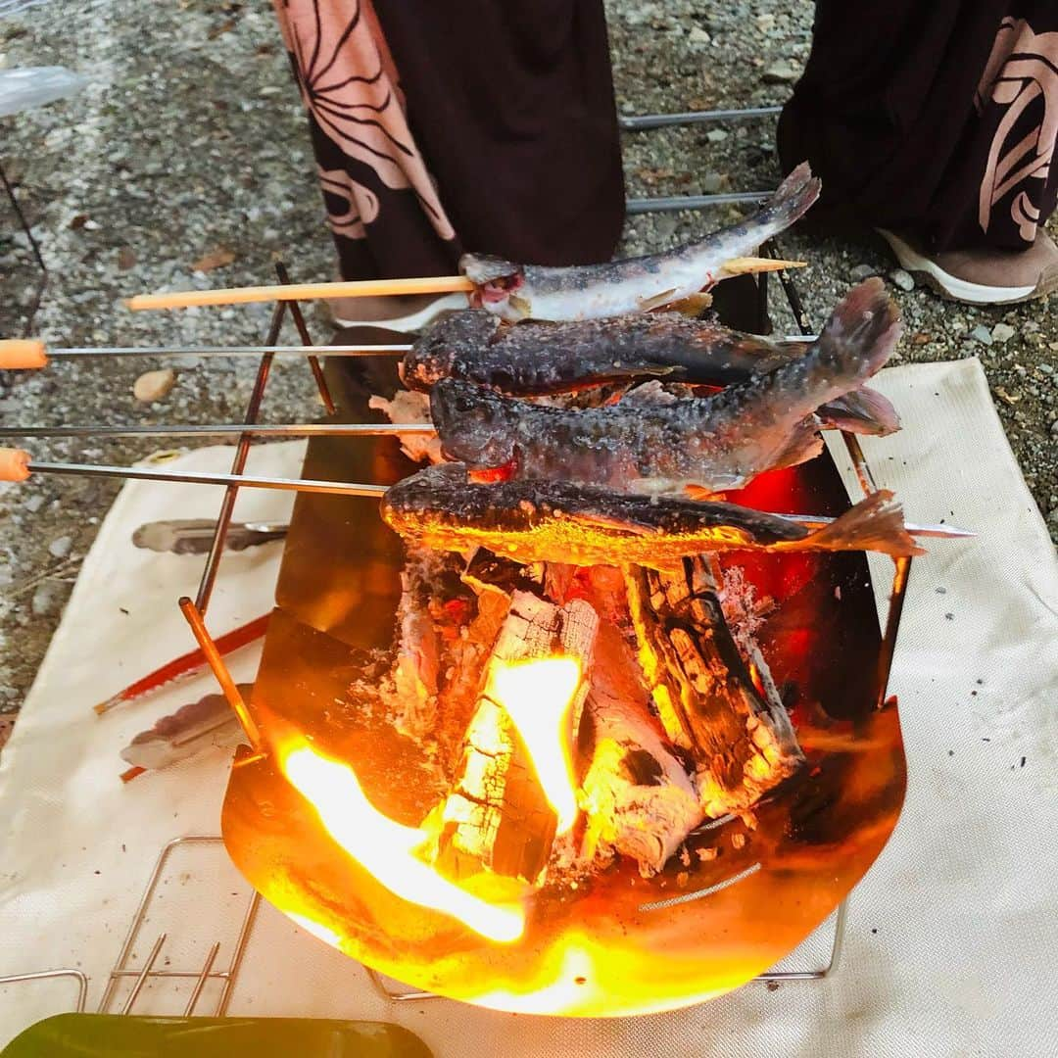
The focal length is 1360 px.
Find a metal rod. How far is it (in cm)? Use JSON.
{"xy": [377, 493], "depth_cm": 53.0}
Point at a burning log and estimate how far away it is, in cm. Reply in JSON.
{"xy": [518, 745], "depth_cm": 55.5}
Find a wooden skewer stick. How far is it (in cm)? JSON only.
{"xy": [379, 289], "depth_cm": 58.5}
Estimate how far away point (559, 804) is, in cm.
54.7
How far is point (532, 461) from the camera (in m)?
0.545
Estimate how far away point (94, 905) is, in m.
0.657
